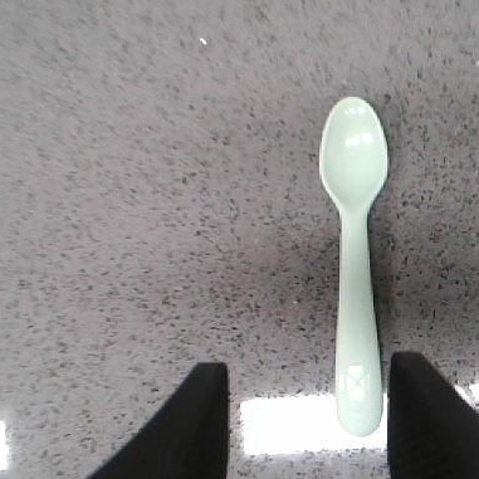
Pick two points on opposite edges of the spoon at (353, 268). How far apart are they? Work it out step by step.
Real size ≈ 15.4 cm
Opposite edges: (353, 97), (353, 433)
Size in the image = 433 - 97 = 336 px
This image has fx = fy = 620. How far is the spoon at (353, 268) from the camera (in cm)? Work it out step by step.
Depth = focal length * real size / size in the image = 620 * 15.4 / 336 = 28.4 cm
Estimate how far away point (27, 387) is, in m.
0.318
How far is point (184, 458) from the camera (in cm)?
8.2
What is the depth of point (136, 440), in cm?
8.7
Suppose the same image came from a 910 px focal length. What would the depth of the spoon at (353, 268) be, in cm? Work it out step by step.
Depth = focal length * real size / size in the image = 910 * 15.4 / 336 = 41.7 cm
